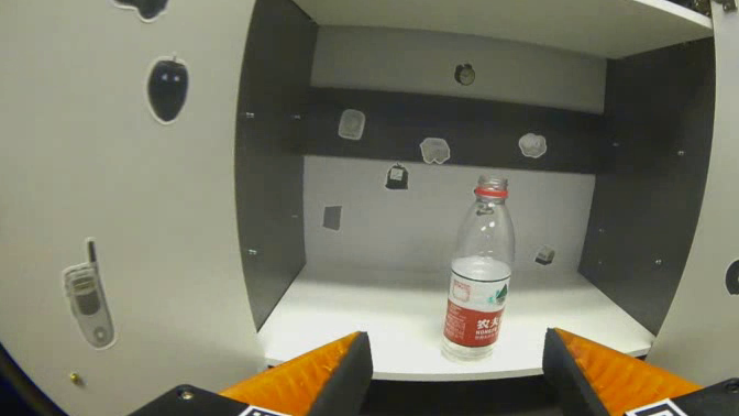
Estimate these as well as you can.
camera range to the point at 436,73: 51.3 cm
estimated depth of the point at 202,232: 23.9 cm
measured distance the point at 546,157 to the point at 422,123: 21.8 cm
the point at 630,86 z-depth: 39.6 cm
straight-line distance the point at 202,232 to the point at 630,86: 58.6 cm
